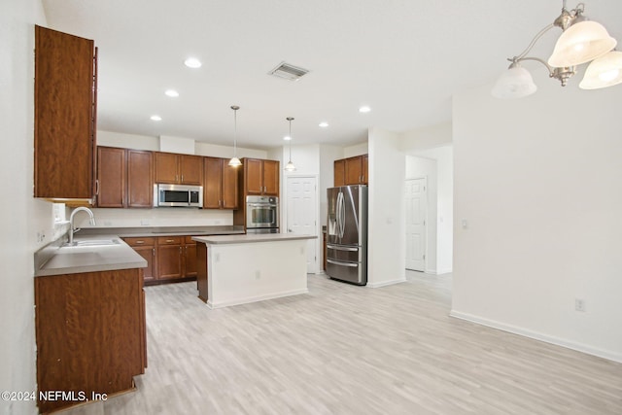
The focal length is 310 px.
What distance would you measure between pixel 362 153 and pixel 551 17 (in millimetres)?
4406

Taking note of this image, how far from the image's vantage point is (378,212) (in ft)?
17.8

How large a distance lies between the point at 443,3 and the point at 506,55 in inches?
45.2

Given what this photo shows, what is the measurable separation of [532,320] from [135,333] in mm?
3671

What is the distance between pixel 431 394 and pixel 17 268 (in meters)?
2.58

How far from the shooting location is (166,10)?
2213mm

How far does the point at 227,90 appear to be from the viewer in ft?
12.2

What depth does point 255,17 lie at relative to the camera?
2.31 m

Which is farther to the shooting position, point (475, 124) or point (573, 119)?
point (475, 124)

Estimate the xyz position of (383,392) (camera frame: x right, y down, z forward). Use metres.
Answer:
(0.51, 1.30, 2.18)

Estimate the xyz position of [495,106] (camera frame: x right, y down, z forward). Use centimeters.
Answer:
(207, -114, 348)

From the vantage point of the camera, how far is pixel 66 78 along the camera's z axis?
1967 mm

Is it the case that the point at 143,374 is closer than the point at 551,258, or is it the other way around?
the point at 143,374

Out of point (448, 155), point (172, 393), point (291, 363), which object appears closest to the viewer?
point (172, 393)

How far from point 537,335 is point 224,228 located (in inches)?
216

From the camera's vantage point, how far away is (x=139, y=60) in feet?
9.69

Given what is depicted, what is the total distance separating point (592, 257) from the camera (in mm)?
2822

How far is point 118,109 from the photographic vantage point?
4328 mm

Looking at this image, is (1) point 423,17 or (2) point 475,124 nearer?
(1) point 423,17

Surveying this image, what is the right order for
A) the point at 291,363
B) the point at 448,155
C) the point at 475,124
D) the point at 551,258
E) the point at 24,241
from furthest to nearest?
the point at 448,155
the point at 475,124
the point at 551,258
the point at 291,363
the point at 24,241

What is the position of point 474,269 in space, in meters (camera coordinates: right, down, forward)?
(1.93, 0.73, 3.65)

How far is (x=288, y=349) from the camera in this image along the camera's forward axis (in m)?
2.87

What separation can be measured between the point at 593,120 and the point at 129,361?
4370mm
